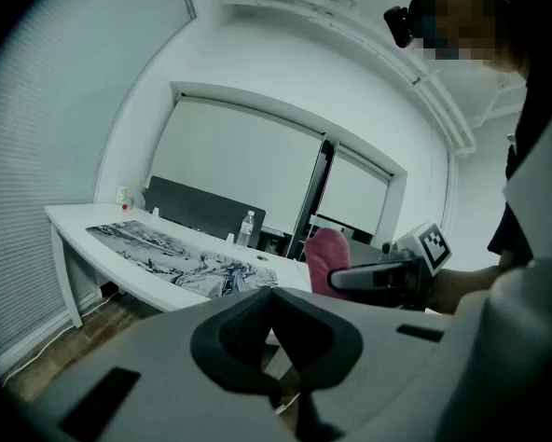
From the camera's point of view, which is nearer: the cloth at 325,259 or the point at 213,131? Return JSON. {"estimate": "cloth at 325,259"}
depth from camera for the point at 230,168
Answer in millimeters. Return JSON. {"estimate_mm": 959}
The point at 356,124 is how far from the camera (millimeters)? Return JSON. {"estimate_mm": 907}
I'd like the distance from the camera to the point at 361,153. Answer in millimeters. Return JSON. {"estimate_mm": 1107}
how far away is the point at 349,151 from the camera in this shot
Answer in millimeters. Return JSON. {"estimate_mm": 1106}
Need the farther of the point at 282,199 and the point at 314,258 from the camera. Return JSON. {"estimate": "point at 282,199"}
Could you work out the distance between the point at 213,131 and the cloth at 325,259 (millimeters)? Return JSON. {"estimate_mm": 1151}
